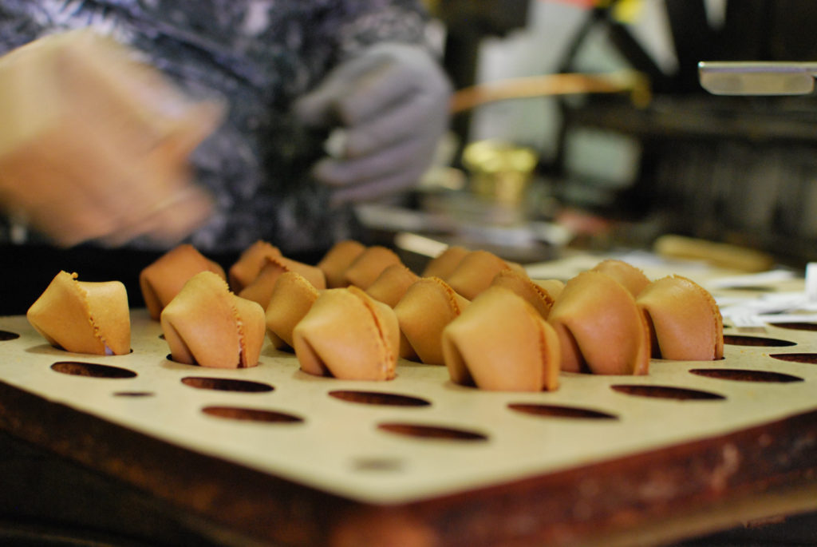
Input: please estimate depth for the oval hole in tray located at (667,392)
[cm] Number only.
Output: 47.6
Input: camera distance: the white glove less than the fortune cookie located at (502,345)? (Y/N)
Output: N.
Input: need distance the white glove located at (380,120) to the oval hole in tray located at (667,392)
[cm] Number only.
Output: 36.7
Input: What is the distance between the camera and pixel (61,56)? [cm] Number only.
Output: 47.4
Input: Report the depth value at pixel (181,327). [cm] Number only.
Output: 49.2
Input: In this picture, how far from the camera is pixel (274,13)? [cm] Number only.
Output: 80.7
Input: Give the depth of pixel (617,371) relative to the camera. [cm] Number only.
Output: 49.7
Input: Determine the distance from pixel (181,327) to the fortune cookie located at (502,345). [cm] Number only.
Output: 13.6
